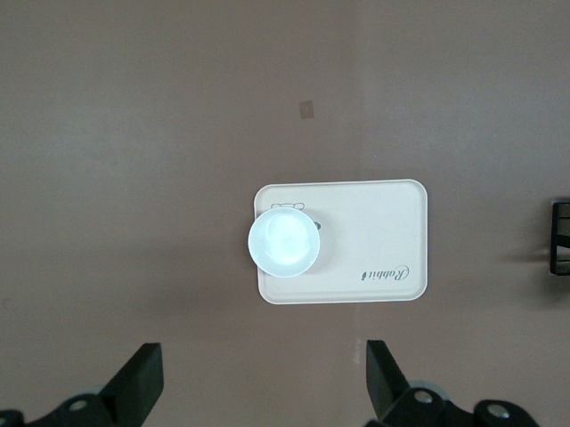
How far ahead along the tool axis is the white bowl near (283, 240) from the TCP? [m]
0.447 meters

